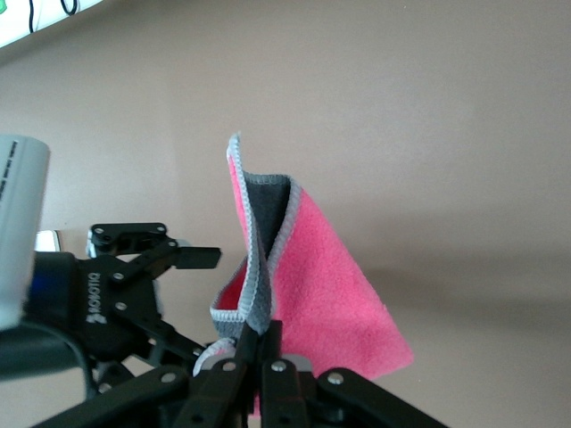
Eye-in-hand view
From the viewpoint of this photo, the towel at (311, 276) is 17.3 cm away.
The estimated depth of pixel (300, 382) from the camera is 11.5 cm.
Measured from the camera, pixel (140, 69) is 61.1 cm away.
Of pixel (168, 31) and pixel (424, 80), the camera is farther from pixel (168, 31).
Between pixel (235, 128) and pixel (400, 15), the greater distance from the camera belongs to pixel (235, 128).
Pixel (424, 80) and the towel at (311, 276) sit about 35.3 cm from each other.
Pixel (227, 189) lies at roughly 55.8 cm from the camera.
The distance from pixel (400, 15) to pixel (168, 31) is 37.9 cm.
